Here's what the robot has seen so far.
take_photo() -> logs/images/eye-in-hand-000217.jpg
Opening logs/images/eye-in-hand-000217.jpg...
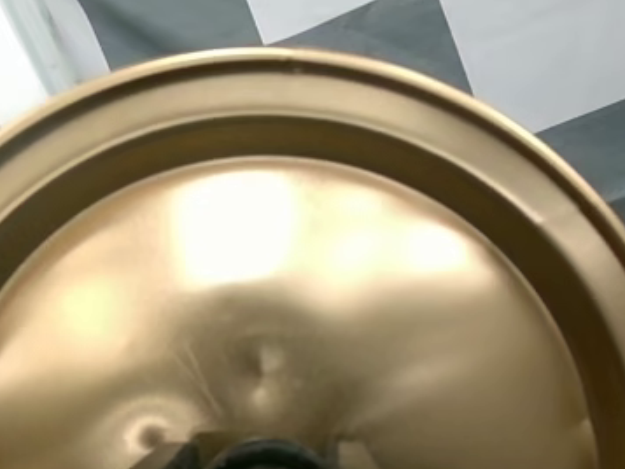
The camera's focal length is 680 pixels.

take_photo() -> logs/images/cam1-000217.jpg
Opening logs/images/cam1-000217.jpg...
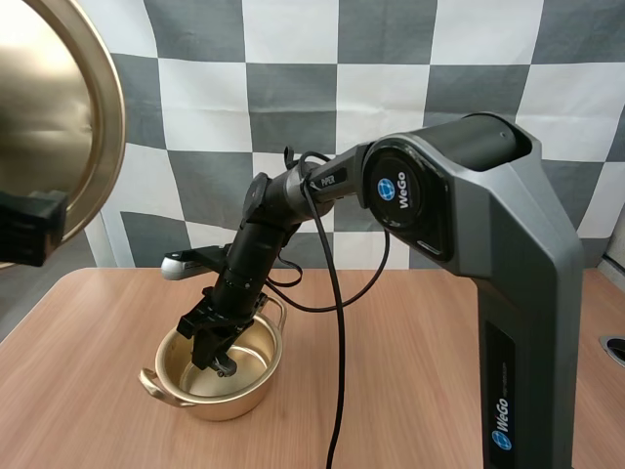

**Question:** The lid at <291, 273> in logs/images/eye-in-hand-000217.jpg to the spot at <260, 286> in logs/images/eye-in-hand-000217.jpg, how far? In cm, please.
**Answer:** 0.7 cm.

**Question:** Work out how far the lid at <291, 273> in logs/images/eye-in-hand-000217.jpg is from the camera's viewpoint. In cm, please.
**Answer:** 14.5 cm.

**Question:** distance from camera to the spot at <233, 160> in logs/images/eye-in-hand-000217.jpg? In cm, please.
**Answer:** 15.4 cm.

